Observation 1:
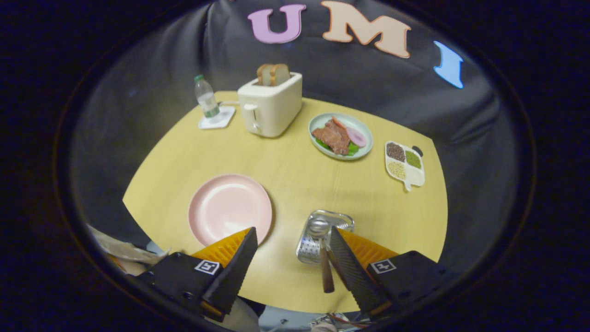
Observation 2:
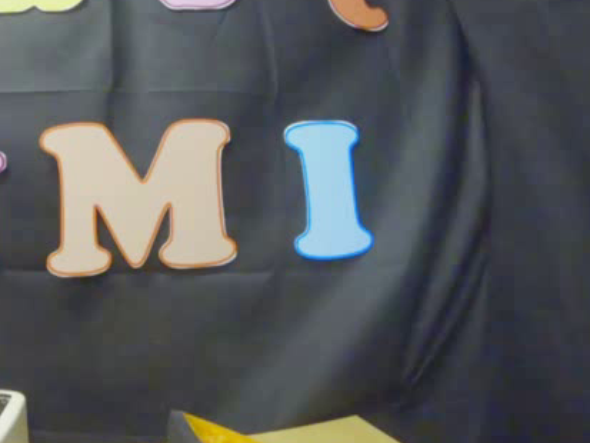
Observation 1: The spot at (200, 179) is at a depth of 36.1 centimetres.
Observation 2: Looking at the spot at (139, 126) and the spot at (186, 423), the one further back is the spot at (139, 126).
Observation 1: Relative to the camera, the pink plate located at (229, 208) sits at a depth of 31.5 centimetres.
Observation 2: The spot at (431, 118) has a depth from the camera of 104.8 centimetres.
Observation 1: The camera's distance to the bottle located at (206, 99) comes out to 38.5 centimetres.
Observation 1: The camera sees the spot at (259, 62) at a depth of 52.9 centimetres.
